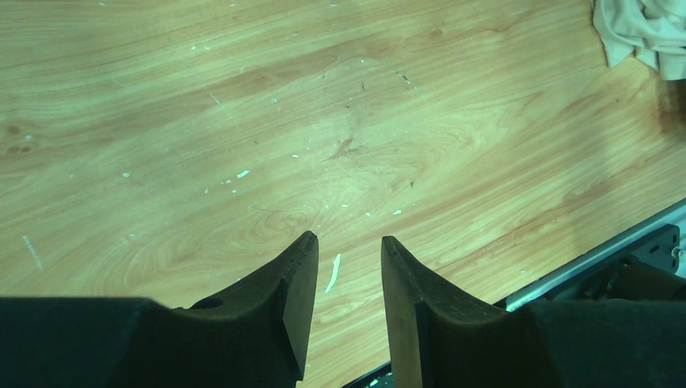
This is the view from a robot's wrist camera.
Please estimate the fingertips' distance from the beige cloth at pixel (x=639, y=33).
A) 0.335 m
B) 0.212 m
A)
